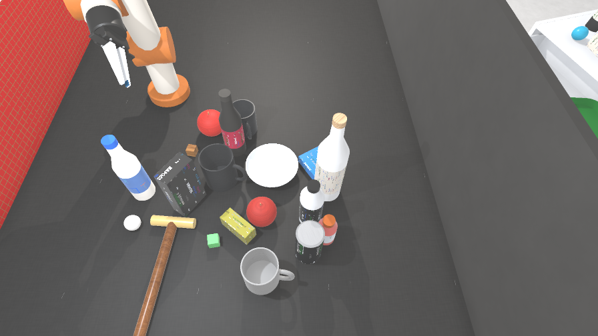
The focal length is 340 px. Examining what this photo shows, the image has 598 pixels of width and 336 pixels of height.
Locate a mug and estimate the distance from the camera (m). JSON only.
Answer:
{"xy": [262, 271], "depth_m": 0.830}

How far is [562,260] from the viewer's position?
1.712 feet

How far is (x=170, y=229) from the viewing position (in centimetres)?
86.0

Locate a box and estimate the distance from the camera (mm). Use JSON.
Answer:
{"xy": [238, 226], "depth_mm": 850}

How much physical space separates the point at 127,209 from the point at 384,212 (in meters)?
0.695

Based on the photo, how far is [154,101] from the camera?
43.59 inches

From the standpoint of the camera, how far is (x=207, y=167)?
3.135 feet

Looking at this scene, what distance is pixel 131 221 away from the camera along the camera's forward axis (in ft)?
2.807

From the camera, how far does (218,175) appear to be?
879 millimetres

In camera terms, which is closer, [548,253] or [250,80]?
[548,253]

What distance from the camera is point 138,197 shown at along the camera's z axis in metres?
0.916

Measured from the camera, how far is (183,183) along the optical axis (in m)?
0.821

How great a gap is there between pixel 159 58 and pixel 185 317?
702 millimetres

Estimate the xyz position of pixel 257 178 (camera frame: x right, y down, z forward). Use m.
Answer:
(-0.117, 0.029, 0.969)

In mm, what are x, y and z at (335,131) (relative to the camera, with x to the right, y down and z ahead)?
(78, -78, 732)

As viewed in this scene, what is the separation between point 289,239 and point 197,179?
0.282 m

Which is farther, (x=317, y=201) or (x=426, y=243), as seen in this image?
(x=426, y=243)

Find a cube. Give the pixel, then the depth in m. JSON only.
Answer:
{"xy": [191, 150], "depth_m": 0.998}

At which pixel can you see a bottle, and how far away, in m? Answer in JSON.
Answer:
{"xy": [231, 124], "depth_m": 0.902}

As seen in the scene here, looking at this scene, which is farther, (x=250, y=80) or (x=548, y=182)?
(x=250, y=80)

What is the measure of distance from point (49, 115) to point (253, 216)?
2.483ft
